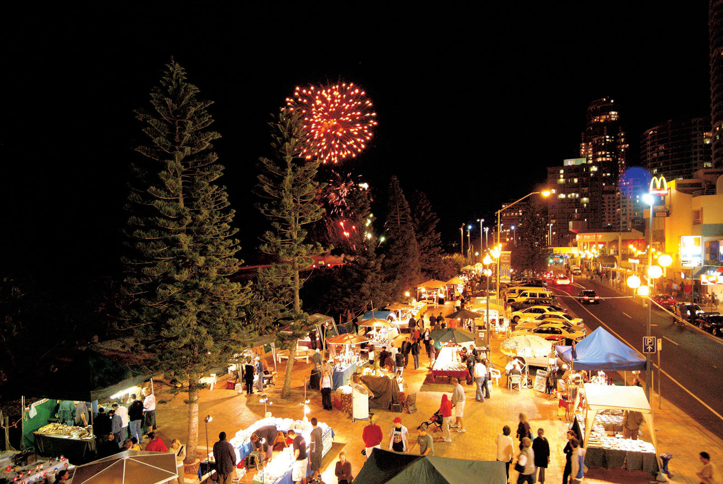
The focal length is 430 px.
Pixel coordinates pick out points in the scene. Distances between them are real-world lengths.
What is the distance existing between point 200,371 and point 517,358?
12.2m

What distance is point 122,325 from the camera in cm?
1124

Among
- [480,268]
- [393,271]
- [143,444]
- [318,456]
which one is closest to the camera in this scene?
[318,456]

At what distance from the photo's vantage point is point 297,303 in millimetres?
15867

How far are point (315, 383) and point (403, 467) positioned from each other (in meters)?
10.0

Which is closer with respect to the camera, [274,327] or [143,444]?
[143,444]

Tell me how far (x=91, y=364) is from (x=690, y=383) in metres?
20.2

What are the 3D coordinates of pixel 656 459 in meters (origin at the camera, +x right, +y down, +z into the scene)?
(6.50, 4.79, 9.35)

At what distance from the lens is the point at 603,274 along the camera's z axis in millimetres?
68688

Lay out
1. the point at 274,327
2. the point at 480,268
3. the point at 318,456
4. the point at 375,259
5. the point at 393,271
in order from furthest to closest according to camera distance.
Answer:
the point at 480,268, the point at 393,271, the point at 375,259, the point at 274,327, the point at 318,456

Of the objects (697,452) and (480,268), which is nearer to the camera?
(697,452)

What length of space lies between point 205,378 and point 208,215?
26.3 ft

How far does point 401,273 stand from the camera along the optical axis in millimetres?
34781

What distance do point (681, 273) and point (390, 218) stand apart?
37.3 meters

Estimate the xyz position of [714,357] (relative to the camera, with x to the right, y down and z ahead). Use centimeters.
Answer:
(1646, 539, 1981)

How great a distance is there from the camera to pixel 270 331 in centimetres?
1758

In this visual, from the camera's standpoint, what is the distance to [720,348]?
2173 centimetres

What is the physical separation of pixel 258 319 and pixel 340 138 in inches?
472

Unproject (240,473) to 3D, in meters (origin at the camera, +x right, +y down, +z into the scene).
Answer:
(-2.67, 5.11, 9.38)

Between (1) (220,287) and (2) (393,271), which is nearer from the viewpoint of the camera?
(1) (220,287)

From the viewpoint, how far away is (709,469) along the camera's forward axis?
7.37 metres

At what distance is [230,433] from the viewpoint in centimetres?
1212

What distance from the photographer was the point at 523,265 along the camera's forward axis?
2456 inches
